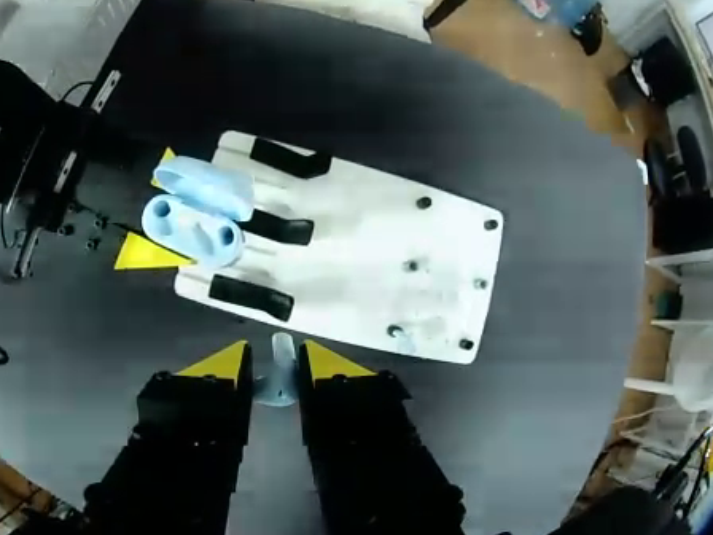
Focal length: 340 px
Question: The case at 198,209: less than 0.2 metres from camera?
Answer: Yes

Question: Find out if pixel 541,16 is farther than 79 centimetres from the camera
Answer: Yes

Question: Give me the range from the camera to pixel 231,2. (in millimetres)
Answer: 283 millimetres

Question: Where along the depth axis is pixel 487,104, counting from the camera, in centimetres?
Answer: 34.8 centimetres

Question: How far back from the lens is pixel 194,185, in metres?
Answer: 0.128 metres

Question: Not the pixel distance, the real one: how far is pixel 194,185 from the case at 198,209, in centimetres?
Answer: 1.3 centimetres

